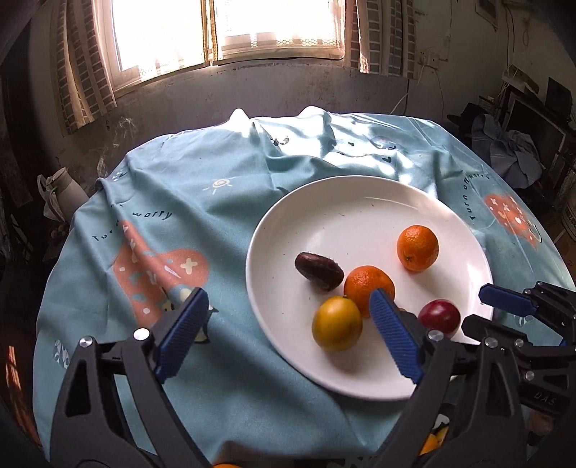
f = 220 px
[request] Between the surface at (302, 126) and the yellow fruit at (337, 323), which is nearer the lens? If it isn't there, say "null".
[reply] That would be the yellow fruit at (337, 323).
[request] Check whether the camera can see a red fruit. Reply YES or NO.
[reply] YES.
